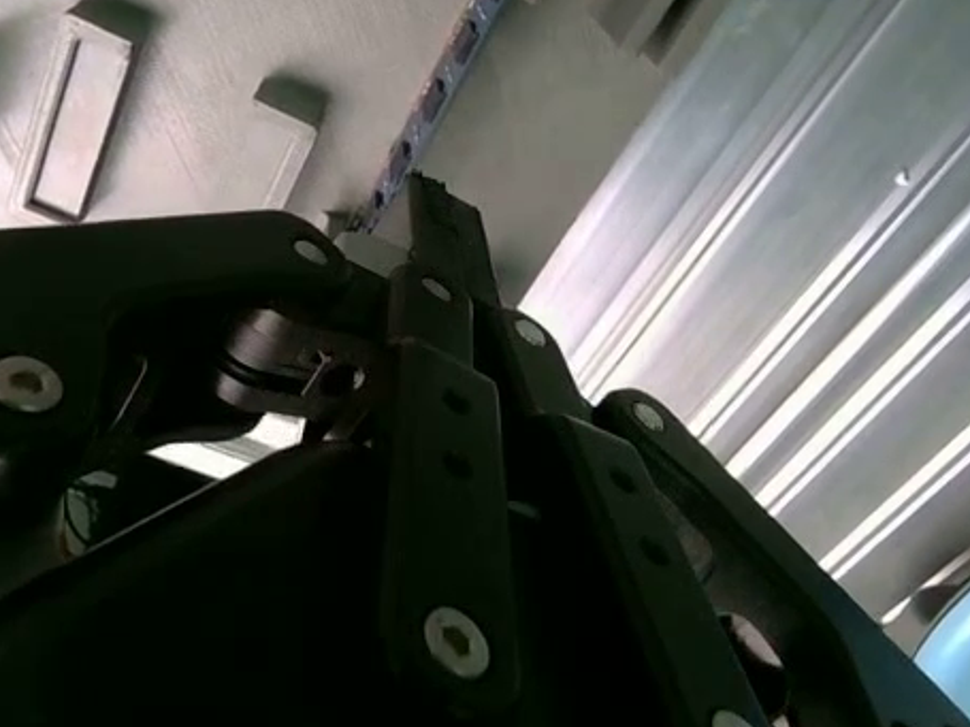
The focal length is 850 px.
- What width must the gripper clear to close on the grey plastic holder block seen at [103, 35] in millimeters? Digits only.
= 18
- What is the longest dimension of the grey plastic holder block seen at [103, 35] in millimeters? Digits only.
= 59
